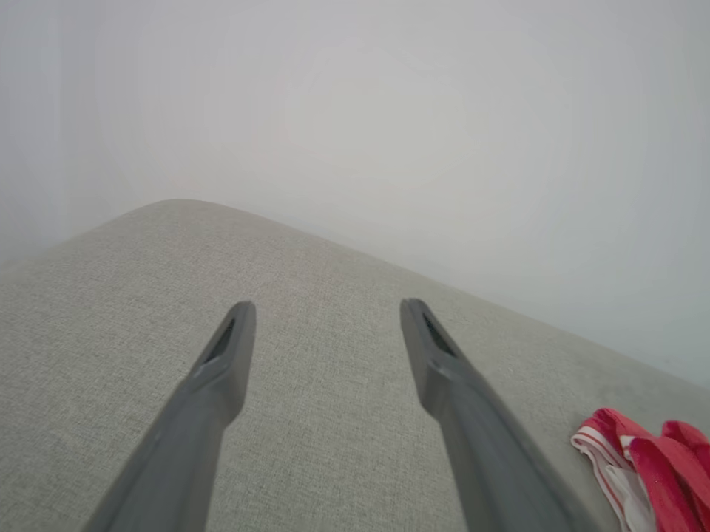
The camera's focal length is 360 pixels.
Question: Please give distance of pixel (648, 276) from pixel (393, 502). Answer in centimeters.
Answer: 65.5 cm

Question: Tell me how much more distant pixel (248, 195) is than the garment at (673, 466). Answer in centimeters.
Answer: 40.2 cm

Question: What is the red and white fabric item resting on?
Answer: It is resting on a grey, fabric-textured surface.

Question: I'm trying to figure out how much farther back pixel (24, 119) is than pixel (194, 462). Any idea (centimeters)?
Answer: 54.8 cm

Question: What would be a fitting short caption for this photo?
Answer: Gripper over grey surface with red cloth

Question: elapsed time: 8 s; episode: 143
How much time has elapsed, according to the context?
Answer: 8 seconds

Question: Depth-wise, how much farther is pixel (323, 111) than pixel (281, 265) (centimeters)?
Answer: 17.4 cm

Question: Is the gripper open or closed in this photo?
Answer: The gripper is open, with a gap between its two fingers.

